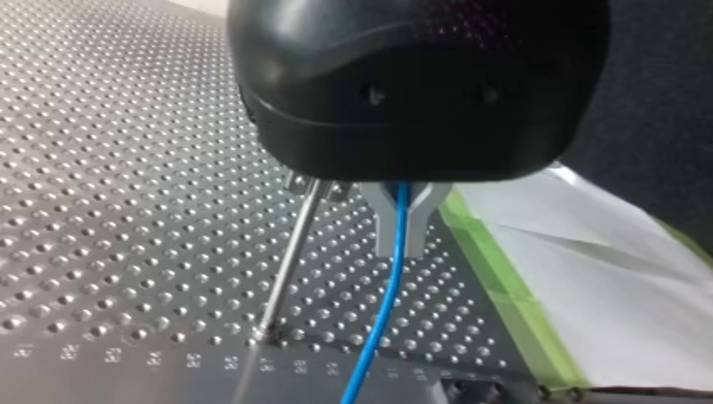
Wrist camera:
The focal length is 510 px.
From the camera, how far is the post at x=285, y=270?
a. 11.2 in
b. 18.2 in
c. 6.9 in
a

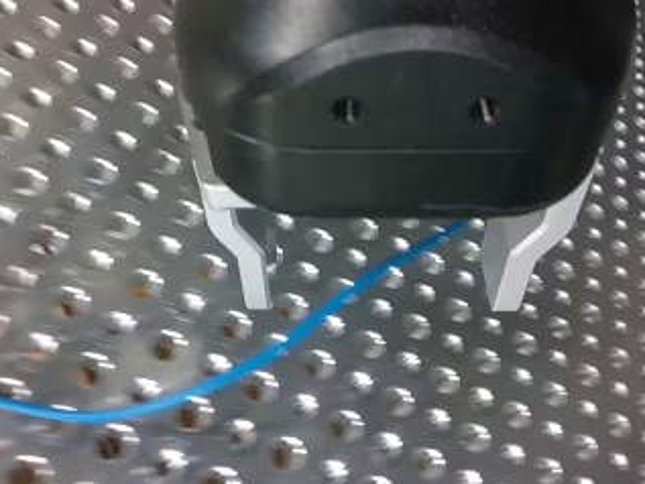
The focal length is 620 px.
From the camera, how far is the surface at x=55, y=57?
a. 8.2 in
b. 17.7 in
a

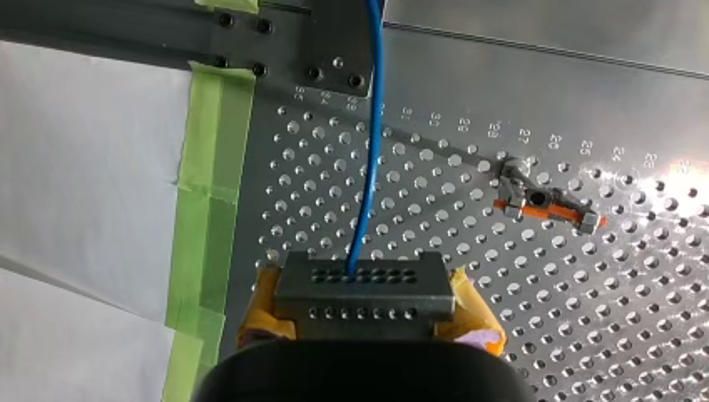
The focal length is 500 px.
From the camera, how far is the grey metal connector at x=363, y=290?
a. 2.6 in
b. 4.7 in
b

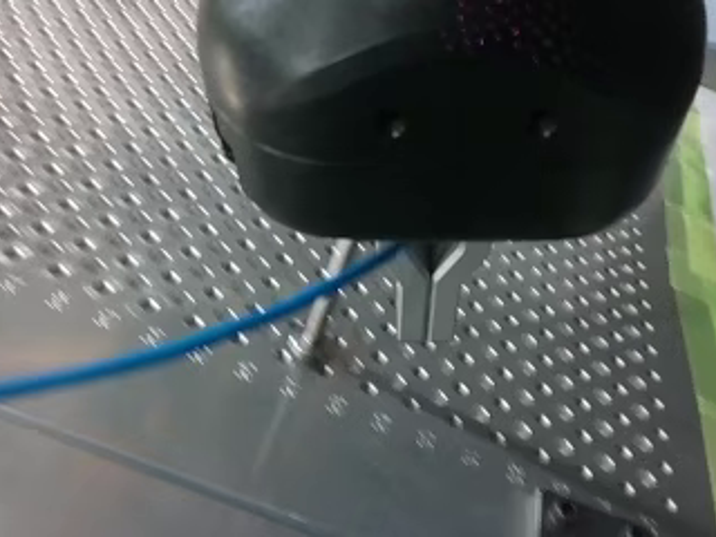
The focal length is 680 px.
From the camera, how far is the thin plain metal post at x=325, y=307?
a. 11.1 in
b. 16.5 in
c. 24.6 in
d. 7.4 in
a

